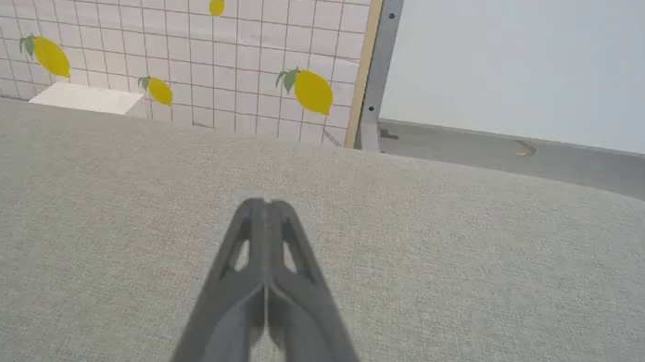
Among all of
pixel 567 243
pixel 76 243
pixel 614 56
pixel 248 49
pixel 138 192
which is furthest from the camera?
pixel 614 56

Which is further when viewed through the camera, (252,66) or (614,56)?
(614,56)

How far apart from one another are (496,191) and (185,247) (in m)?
0.278

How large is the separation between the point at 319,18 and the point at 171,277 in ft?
2.274

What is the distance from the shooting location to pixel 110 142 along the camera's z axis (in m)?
0.395

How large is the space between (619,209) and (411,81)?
2.358 ft

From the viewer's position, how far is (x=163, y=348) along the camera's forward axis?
235 millimetres

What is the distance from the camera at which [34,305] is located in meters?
0.240

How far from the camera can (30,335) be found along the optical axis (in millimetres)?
225

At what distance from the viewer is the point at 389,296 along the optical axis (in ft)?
0.957

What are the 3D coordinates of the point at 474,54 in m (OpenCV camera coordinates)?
(0.333, -0.282, 1.067)

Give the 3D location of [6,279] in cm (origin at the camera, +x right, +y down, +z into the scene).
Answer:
(-19.0, 6.0, 25.0)

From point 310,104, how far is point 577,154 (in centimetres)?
71.2

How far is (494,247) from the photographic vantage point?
0.356 metres

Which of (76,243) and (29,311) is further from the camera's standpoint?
(76,243)

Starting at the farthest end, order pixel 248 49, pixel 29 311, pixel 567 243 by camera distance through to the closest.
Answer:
pixel 248 49 > pixel 567 243 > pixel 29 311

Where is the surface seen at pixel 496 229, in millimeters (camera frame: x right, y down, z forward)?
(133, 37, 378)

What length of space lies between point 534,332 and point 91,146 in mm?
361

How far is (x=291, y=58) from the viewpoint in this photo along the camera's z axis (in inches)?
35.58

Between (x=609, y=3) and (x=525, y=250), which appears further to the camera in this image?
(x=609, y=3)

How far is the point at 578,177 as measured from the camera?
1244 millimetres

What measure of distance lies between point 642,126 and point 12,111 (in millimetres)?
1263

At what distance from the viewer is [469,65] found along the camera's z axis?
1080 millimetres
